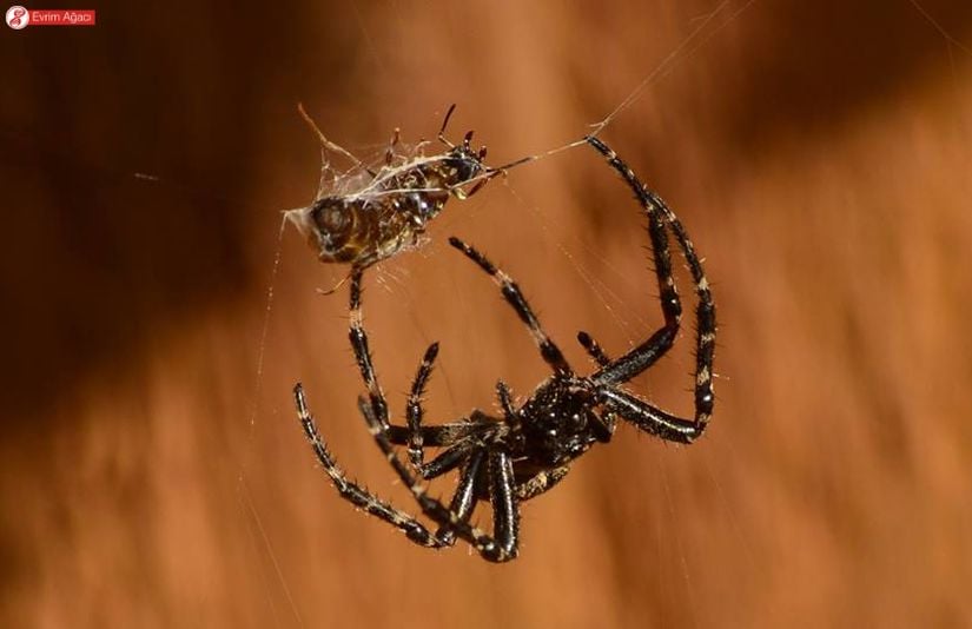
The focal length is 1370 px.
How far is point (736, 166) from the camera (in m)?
0.092
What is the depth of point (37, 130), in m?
0.102
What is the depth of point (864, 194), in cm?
8.8
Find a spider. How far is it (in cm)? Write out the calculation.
Pixel: (534, 423)
Endpoints: (364, 508), (711, 292)
Apparent span = sqrt((711 - 364)**2 + (508 - 292)**2) = 409 px
True span ~ 2.3 cm
Distance = focal length * true span / apparent span = 1370 * 2.3 / 409 = 7.7 cm
